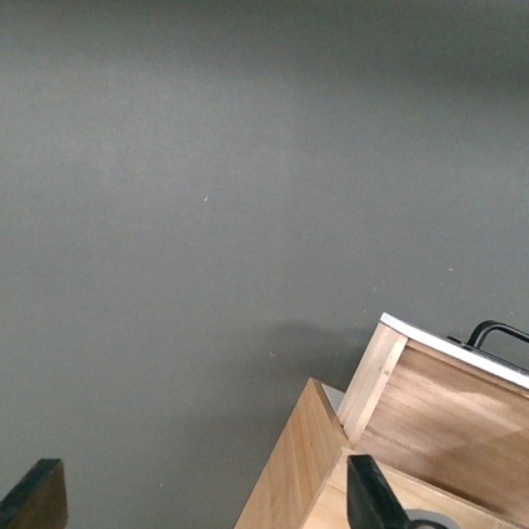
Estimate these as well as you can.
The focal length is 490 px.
### What's the left-right separation from the fingertips to the handle located at (480, 332) in metres? Positive means right.
0.238

### fingertips to the handle located at (480, 332), forward component along the gripper's pointing direction only in metres?
0.294

### vertical distance from gripper axis to the handle located at (480, 332) (gripper frame) in metres? Positive means up.
0.011

